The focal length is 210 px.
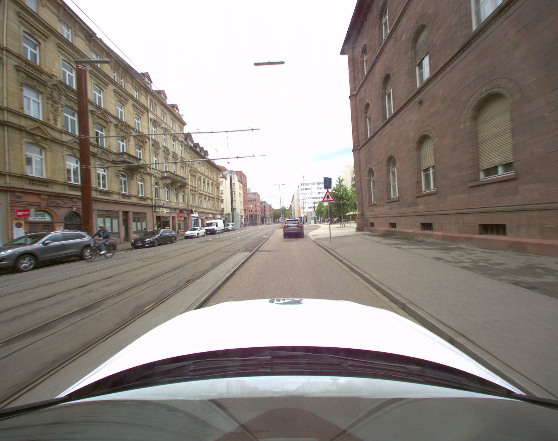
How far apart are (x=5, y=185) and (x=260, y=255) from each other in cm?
1618

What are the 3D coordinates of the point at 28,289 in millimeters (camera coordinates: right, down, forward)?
(-6684, 1827, 5490)

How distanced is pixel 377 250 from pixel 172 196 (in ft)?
102

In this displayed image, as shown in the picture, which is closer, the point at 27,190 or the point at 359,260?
the point at 359,260

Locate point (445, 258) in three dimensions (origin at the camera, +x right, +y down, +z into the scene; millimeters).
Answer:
(4512, 1066, 5779)

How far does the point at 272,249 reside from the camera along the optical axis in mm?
11531

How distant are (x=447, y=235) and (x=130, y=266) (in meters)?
12.7

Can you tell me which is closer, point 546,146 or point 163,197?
point 546,146

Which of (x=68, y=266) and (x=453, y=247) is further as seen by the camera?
(x=68, y=266)

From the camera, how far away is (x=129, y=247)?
18.8 metres

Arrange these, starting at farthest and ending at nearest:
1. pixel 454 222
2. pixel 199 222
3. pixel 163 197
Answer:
pixel 199 222 > pixel 163 197 > pixel 454 222

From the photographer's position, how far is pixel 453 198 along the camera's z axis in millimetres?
8446

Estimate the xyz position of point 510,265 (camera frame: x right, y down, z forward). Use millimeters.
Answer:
(5162, 1036, 4736)

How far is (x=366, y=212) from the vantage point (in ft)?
57.2

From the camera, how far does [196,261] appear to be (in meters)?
8.28

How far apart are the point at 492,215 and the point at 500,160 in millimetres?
1809

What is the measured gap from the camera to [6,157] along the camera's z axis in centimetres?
1251

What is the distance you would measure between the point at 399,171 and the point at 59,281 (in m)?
15.5

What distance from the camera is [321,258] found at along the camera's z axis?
8259 mm

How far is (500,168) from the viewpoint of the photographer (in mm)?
6917

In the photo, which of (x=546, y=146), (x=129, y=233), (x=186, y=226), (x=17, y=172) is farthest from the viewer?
(x=186, y=226)

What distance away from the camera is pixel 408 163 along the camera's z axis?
37.4 feet

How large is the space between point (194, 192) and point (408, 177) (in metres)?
35.5
